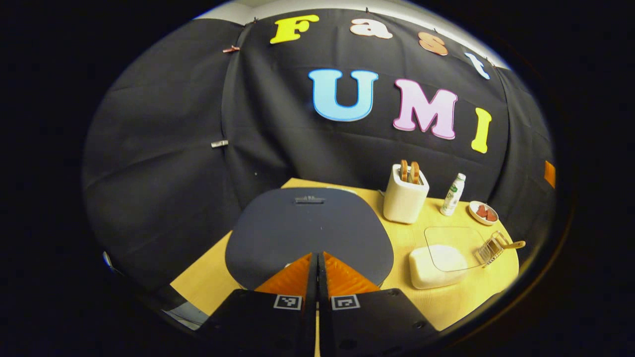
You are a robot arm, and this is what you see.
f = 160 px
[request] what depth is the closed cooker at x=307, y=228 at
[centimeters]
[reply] 19.0 cm
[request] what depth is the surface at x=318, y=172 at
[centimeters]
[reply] 82.8 cm
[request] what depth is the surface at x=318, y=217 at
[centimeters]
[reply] 20.8 cm
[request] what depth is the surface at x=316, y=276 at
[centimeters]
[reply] 9.9 cm
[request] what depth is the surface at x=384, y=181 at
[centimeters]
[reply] 78.8 cm
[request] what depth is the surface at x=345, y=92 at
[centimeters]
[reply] 64.5 cm
